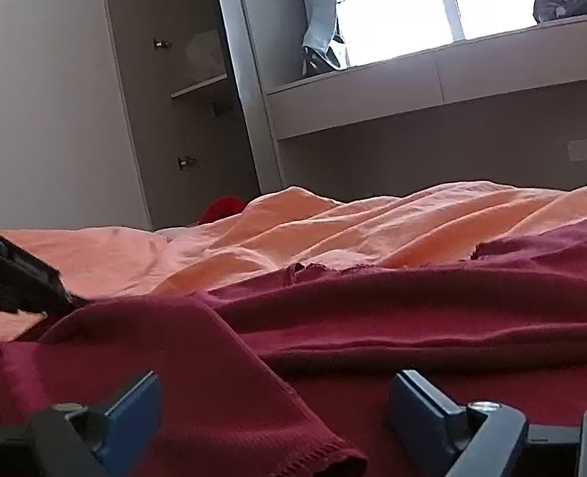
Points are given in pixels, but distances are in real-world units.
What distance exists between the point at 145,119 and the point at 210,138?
37.4cm

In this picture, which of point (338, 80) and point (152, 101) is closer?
point (338, 80)

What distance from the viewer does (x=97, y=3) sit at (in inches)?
75.71

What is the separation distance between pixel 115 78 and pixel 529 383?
2.12 meters

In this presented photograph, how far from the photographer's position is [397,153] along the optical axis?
2.25 meters

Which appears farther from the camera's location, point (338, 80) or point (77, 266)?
point (338, 80)

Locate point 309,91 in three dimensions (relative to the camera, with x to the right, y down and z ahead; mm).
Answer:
(59, -524, 1865)

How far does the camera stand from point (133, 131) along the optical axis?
205.3 centimetres

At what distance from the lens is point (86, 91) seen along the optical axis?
6.151 feet

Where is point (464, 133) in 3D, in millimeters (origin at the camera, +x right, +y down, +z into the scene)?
(698, -427, 2081)

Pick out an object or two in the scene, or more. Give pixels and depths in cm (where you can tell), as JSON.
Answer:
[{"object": "garment", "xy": [416, 321], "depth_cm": 18.7}, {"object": "open wardrobe", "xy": [169, 53], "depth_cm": 221.7}, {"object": "window seat", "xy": [452, 89]}]

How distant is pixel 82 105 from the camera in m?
1.86

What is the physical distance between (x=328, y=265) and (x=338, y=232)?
0.10m

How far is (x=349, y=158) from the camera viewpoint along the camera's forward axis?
2.36 meters

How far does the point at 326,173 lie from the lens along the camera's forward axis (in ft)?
7.36

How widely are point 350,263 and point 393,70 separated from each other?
1380 mm

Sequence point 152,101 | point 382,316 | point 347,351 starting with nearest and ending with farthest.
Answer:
1. point 347,351
2. point 382,316
3. point 152,101

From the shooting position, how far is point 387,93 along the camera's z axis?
1.72 m
